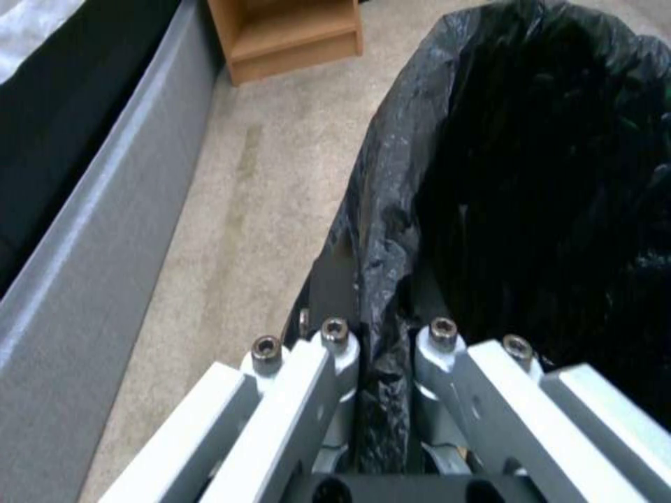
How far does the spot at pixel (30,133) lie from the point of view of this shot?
Its depth is about 0.45 m.
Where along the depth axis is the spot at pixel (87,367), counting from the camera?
0.47 m, roughly.
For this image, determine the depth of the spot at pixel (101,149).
It's roughly 0.57 m from the lens.
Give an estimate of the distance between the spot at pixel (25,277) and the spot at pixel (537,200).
~0.55 m
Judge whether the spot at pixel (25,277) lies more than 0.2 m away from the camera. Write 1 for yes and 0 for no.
1
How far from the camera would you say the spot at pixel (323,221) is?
Somewhere near 0.65 m.
